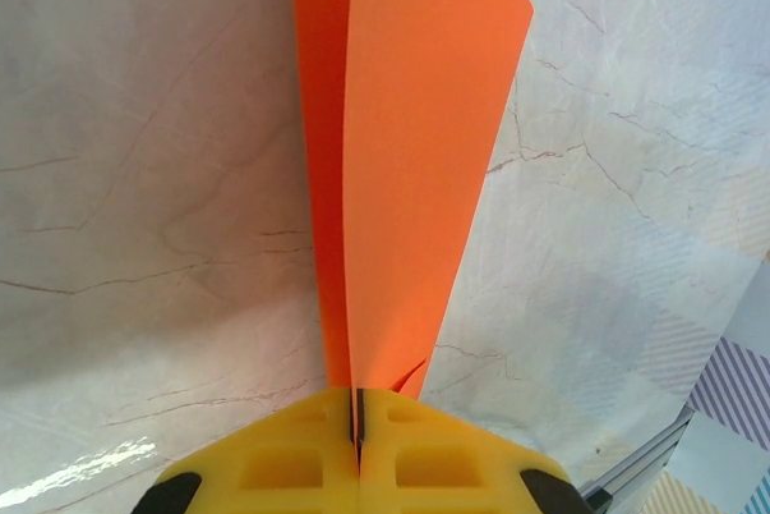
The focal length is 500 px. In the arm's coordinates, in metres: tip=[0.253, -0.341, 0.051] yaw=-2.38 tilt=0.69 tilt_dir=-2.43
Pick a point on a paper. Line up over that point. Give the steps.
Paper: pixel (414, 19)
Going straight down, the gripper lands at: (266, 328)
Gap right in the image ≈ 0.040 m
Gap up in the image ≈ 0.064 m
Image right, in the arm's axes = (cos(yaw), sin(yaw)) = (cos(-2.38), sin(-2.38)) = (-0.724, -0.690)
Image up, in the arm's axes = (-sin(yaw), cos(yaw)) = (0.690, -0.724)
Move = gap right · image right + gap up · image up = 0.040 · (-0.724, -0.690) + 0.064 · (0.690, -0.724) = (0.015, -0.074) m
Goal = tip + move = (0.253, -0.341) + (0.015, -0.074) = (0.268, -0.415) m
Length of the move = √(0.015² + (-0.074)²) = 0.076 m
Lined up already (within 0.02 m)? 0.076 ≥ 0.02, so no
